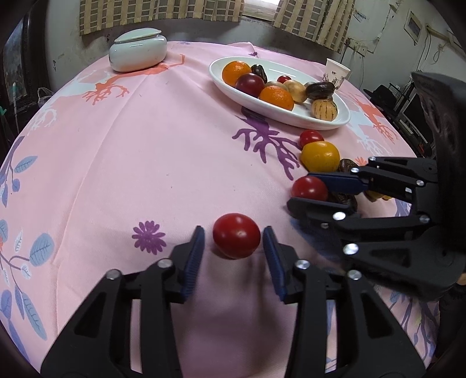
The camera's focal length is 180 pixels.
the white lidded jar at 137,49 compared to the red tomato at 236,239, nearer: red tomato
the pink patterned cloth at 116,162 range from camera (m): 0.143
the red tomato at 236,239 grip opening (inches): 1.2
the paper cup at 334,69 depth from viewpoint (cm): 33.8
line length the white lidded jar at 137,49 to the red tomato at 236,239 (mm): 382
